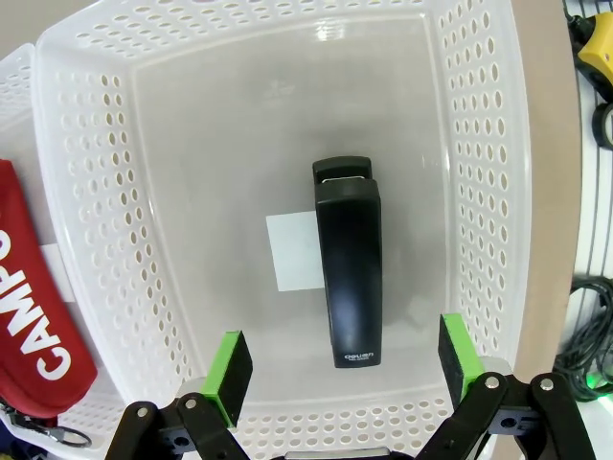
please estimate depth for the stapler
In cm, please. Tell me briefly.
Estimated at 16.2 cm.
Measure the width of the stapler from the image. In cm, please. Tell me briefly.
Best guess: 2.8 cm.
Check the length of the stapler. In cm, please. Tell me briefly.
around 11.9 cm
